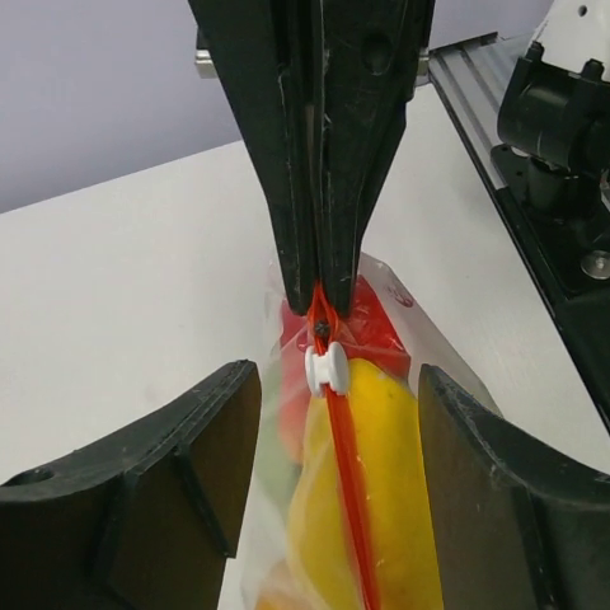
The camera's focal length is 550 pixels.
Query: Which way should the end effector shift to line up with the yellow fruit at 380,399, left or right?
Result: right
